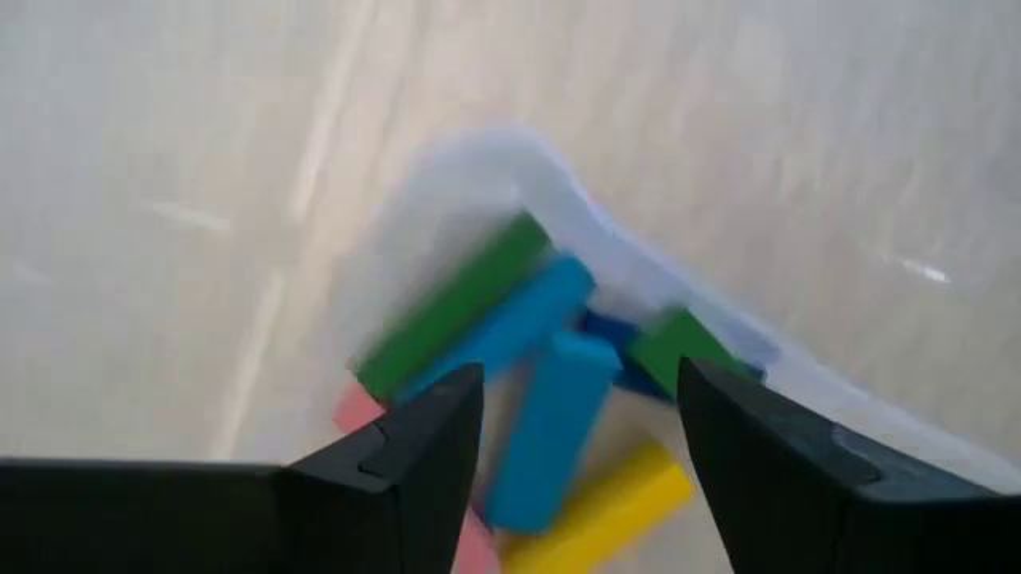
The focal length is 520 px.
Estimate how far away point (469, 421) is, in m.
0.088
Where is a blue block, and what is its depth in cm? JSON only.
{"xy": [579, 364], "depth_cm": 15.9}
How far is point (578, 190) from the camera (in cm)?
19.1
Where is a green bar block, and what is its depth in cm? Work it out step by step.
Location: (501, 263)
Edge pixels: (364, 386), (541, 228)
Span in pixels = √((541 − 364)² + (386 − 228)²) = 237 px
Physical span ≈ 7.2 cm
Depth = focal length × physical span / span in pixels = 520 × 7.2 / 237 = 15.8 cm
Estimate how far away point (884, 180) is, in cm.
20.8
